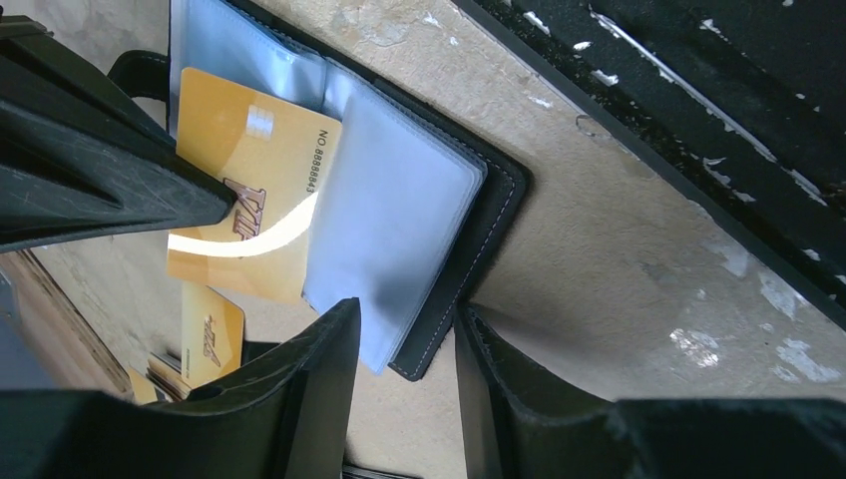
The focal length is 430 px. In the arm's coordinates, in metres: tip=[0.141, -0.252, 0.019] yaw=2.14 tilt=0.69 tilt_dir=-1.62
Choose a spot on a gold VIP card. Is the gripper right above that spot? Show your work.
Gold VIP card: pixel (259, 142)
Spot straight below the gripper: (411, 309)
Gap right in the image: about -0.056 m
Gap up in the image: about 0.053 m
Image right, in the arm's axes = (cos(yaw), sin(yaw)) = (cos(2.14), sin(2.14)) = (-0.539, 0.842)
Image up, in the arm's axes = (-sin(yaw), cos(yaw)) = (-0.842, -0.539)
Move = gap right * image right + gap up * image up = -0.056 * (-0.539, 0.842) + 0.053 * (-0.842, -0.539) = (-0.014, -0.076) m
New position = tip + move = (0.141, -0.252) + (-0.014, -0.076) = (0.127, -0.328) m
Distance to move = sqrt((-0.014)^2 + (-0.076)^2) = 0.077 m
Lined up (within 0.02 m)? 0.077 >= 0.02, so no
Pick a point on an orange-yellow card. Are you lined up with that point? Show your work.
Orange-yellow card: pixel (212, 316)
Spot straight below the gripper: (411, 309)
Gap right in the image: about -0.144 m
Gap up in the image: about -0.064 m
Image right, in the arm's axes = (cos(yaw), sin(yaw)) = (cos(2.14), sin(2.14)) = (-0.539, 0.842)
Image up, in the arm's axes = (-sin(yaw), cos(yaw)) = (-0.842, -0.539)
Move = gap right * image right + gap up * image up = -0.144 * (-0.539, 0.842) + (-0.064) * (-0.842, -0.539) = (0.132, -0.087) m
New position = tip + move = (0.141, -0.252) + (0.132, -0.087) = (0.273, -0.339) m
Distance to move = sqrt(0.132^2 + (-0.087)^2) = 0.158 m
Lined up (within 0.02 m)? 0.158 >= 0.02, so no
